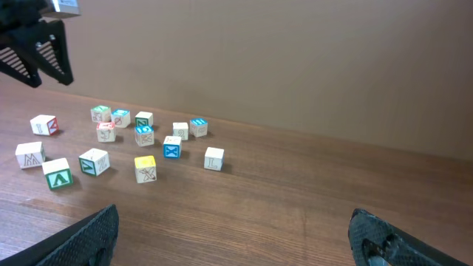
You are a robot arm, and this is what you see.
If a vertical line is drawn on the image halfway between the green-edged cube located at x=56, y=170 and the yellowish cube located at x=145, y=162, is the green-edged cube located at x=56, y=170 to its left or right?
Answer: left
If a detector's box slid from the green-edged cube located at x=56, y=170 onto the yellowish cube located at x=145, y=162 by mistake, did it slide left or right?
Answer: right
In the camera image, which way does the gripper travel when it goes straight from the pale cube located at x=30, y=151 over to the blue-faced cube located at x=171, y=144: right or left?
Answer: right
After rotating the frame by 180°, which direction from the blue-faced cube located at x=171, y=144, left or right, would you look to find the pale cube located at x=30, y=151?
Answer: right
